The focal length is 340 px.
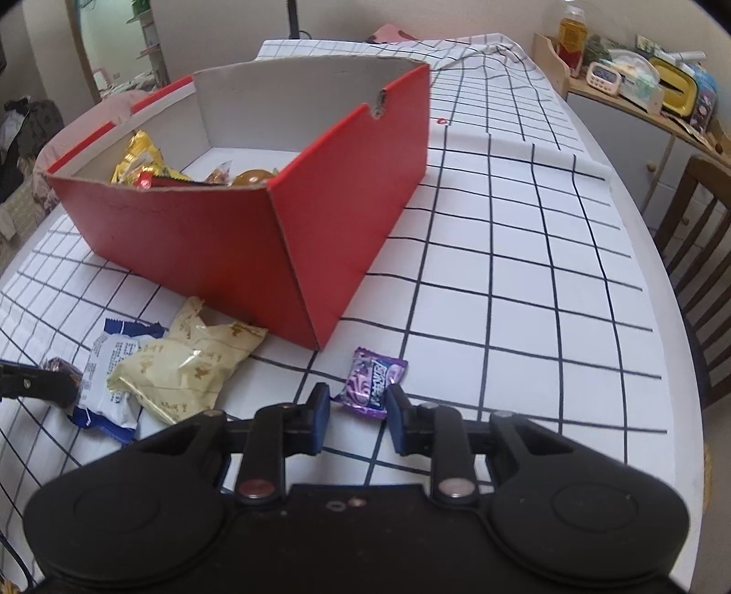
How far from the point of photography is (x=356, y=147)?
0.512 ft

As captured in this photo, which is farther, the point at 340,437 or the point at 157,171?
the point at 157,171

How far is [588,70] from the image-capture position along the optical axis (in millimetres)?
471

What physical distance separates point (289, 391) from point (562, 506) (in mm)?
153

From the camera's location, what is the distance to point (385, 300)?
0.212m

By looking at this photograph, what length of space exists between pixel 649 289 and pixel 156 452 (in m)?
0.321

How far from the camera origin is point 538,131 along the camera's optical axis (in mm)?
364

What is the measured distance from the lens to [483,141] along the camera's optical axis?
0.311 metres

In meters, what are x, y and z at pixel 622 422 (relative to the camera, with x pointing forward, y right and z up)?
(0.147, 0.156, -0.065)

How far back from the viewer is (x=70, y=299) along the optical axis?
238mm

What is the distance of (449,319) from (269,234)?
0.123 metres

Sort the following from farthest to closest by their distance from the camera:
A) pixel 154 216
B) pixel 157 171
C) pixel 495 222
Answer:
pixel 495 222 > pixel 157 171 > pixel 154 216

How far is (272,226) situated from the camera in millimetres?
118

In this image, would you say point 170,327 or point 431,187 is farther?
point 431,187

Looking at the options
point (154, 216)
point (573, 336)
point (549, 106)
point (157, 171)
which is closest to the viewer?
point (154, 216)

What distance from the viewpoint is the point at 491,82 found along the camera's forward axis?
0.499 m

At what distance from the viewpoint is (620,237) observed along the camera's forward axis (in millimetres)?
236

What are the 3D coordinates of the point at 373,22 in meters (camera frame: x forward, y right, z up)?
(0.713, 0.047, 0.829)

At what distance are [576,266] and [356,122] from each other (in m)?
0.190

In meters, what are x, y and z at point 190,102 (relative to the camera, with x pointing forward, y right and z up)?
(0.312, -0.198, 0.248)

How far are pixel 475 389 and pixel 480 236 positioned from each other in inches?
4.91

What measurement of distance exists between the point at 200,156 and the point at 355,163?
0.309 meters

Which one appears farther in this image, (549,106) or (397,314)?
(549,106)
